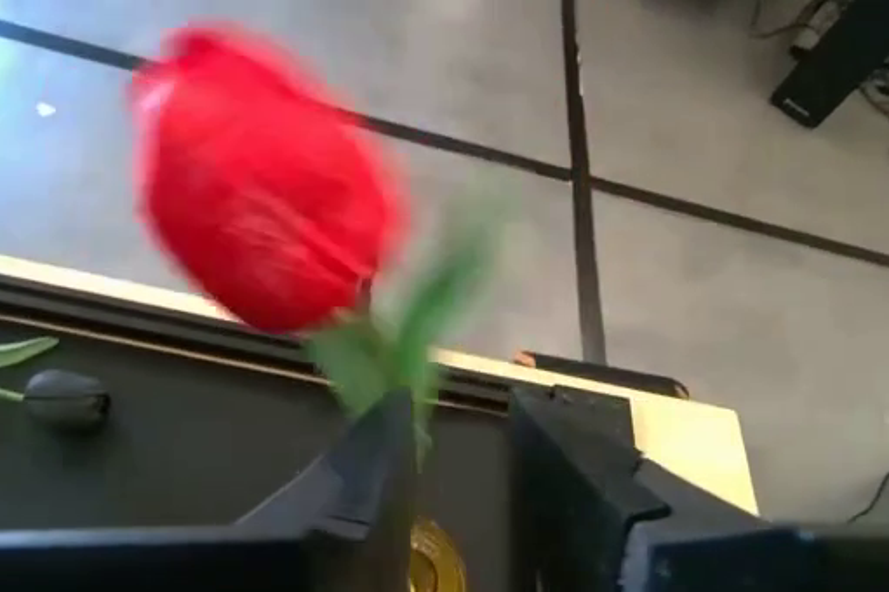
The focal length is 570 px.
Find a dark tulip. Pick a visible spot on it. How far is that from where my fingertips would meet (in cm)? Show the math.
Where the fingertips would meet: pixel (476, 408), depth ≈ 10.9 cm
Dark tulip: pixel (65, 394), depth ≈ 31.9 cm
Ahead = object depth - fingertip depth = 31.9 - 10.9 = 21.0 cm
Right of the fingertips ≈ -21.3 cm
Down from the fingertips ≈ 2.8 cm
Straight-line distance = √(ahead² + right² + down²) = √(21.0² + (-21.3)² + 2.8²) = 30.0 cm
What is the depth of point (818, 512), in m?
1.463
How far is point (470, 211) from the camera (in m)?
1.740
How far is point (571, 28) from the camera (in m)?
2.503
